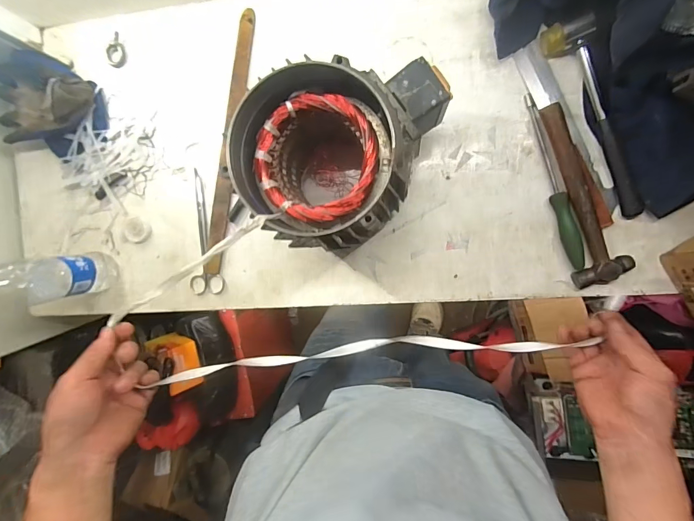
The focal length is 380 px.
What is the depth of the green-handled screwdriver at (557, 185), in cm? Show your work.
Edges: (526, 94), (581, 269)
Real span across the line of sight ~ 24.7 cm
Apparent span = sqrt((581 - 526)**2 + (269 - 94)**2) = 183 px
Depth = focal length * real span / apparent span = 380 * 24.7 / 183 = 51.3 cm
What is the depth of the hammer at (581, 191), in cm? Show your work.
Edges: (538, 110), (618, 278)
Real span across the line of sight ~ 24.6 cm
Apparent span = sqrt((618 - 538)**2 + (278 - 110)**2) = 186 px
Depth = focal length * real span / apparent span = 380 * 24.6 / 186 = 50.3 cm
